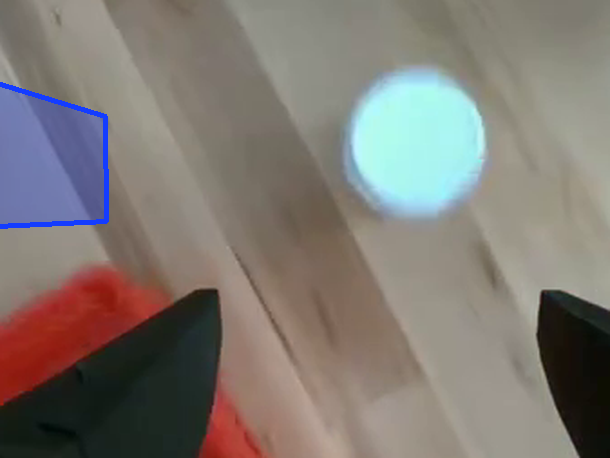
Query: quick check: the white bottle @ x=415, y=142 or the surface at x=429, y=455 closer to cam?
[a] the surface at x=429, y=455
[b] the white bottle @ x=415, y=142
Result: [b]
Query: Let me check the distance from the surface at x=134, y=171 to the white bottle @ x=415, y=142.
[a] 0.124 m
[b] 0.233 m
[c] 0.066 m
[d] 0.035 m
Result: [a]
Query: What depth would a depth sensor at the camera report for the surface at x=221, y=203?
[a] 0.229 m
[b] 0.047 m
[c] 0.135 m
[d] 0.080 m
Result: [a]
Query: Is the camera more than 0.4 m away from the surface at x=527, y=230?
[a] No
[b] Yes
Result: [a]
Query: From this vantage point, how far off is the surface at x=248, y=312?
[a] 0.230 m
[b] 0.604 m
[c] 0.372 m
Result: [a]
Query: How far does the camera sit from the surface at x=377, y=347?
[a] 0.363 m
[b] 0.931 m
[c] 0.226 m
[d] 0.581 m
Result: [c]
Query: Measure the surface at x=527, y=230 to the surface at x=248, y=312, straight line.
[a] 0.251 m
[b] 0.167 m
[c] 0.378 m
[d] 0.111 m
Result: [d]
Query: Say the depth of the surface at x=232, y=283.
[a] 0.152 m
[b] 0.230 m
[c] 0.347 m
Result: [b]
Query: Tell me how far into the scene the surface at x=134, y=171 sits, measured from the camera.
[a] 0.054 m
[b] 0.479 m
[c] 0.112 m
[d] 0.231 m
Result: [d]
